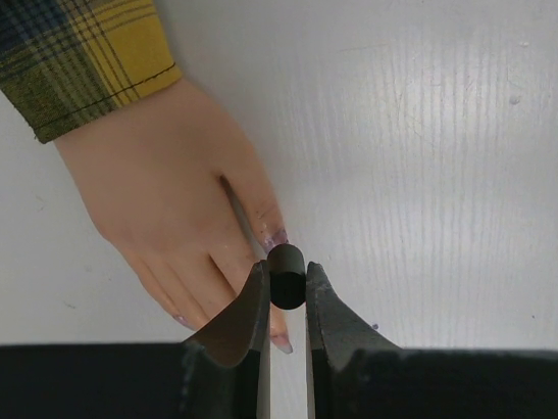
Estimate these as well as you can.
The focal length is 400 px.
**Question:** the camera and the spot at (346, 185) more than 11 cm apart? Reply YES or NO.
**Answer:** YES.

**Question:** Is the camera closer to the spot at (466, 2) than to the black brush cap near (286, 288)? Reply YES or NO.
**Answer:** NO.

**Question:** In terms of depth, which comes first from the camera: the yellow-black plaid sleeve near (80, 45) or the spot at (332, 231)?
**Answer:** The yellow-black plaid sleeve near (80, 45).

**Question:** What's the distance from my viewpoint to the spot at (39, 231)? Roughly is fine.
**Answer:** 23 cm.

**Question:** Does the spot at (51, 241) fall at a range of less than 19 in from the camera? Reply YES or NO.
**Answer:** YES.

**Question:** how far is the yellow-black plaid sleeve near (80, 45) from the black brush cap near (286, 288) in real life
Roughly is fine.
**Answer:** 12 cm.

